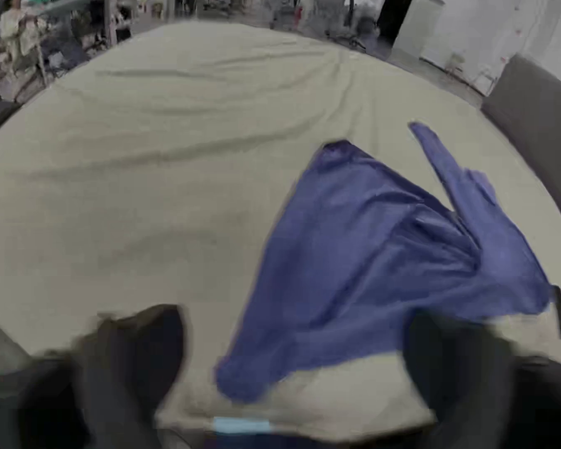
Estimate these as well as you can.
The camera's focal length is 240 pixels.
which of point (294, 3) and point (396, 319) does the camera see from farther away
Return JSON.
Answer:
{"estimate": "point (294, 3)"}
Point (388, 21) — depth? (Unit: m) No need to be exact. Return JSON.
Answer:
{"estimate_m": 4.46}
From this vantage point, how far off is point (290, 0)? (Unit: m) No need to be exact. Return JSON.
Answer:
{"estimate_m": 2.46}
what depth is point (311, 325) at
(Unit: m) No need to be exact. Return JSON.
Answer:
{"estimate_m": 0.23}
